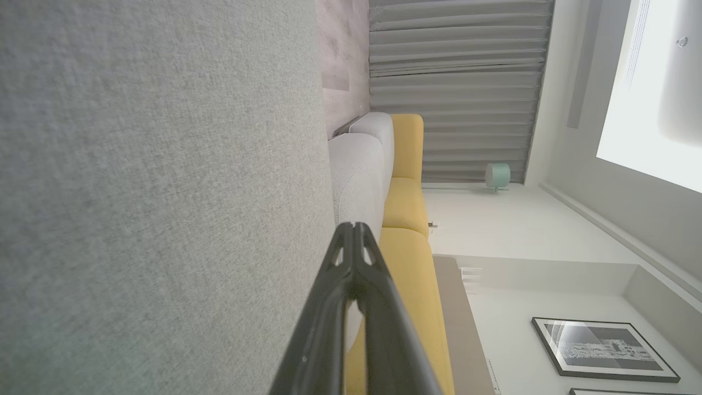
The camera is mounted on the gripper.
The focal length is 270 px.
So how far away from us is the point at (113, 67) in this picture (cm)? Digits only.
10.0

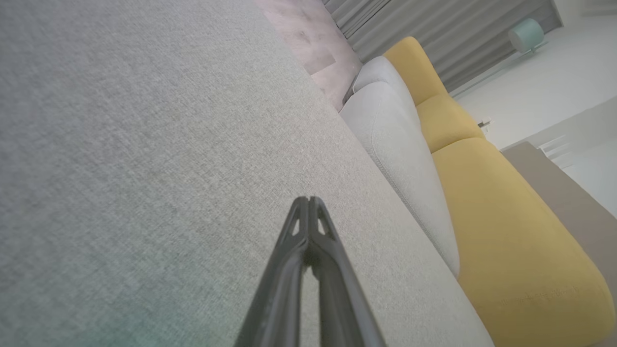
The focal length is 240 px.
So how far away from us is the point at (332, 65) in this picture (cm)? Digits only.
205.9

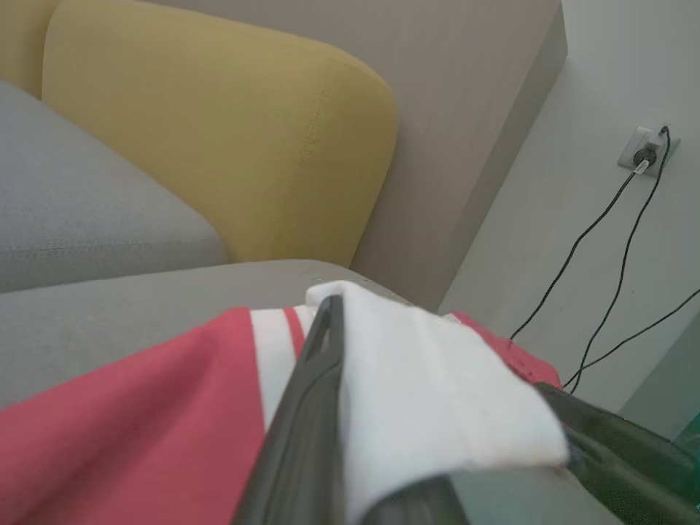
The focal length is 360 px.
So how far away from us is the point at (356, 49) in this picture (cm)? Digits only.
84.7

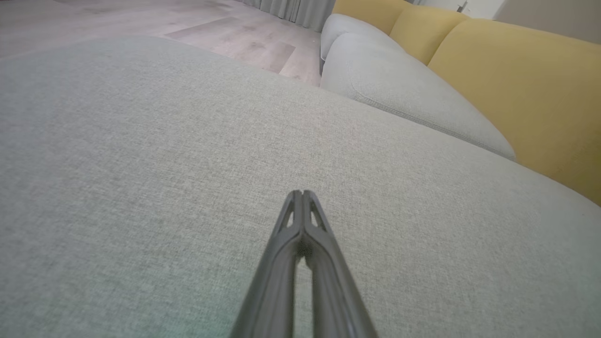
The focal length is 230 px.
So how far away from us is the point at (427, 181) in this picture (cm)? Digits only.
24.0

